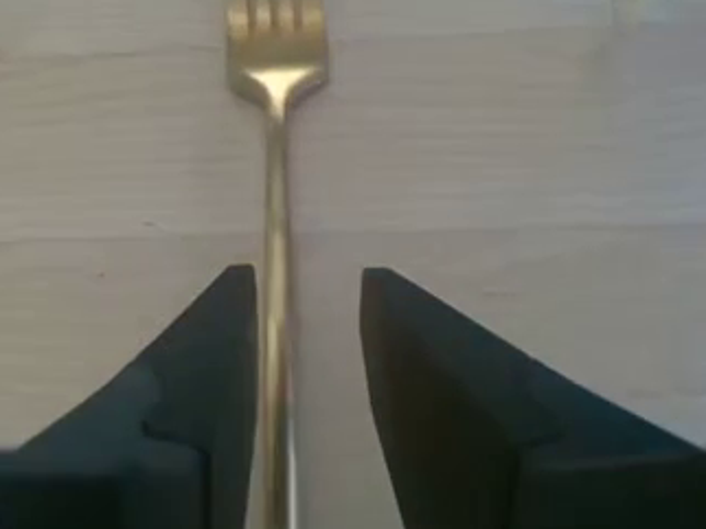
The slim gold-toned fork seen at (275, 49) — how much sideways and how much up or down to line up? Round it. 1 centimetre to the left, 3 centimetres up.
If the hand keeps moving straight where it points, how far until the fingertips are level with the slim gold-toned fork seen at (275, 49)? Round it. 7 centimetres.
